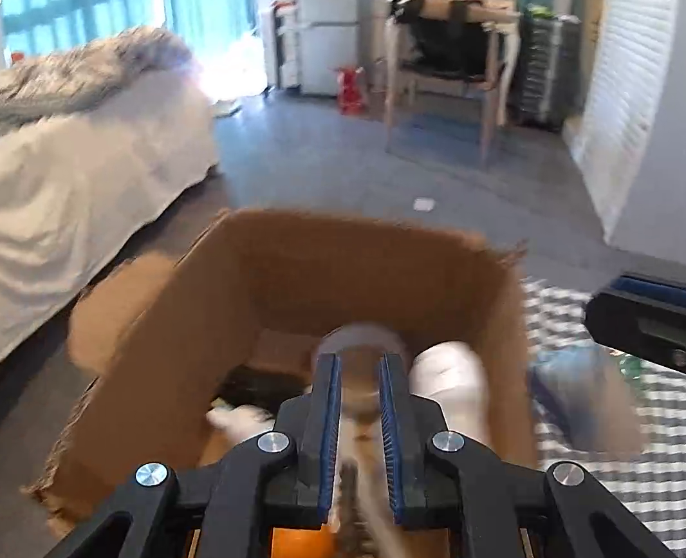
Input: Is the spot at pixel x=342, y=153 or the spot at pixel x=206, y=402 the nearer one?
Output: spot at pixel x=206, y=402
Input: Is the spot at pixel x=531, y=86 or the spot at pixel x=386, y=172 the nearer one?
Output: spot at pixel x=386, y=172
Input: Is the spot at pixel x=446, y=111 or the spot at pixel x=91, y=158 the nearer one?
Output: spot at pixel x=91, y=158
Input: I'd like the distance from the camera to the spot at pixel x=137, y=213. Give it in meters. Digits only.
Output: 1.21
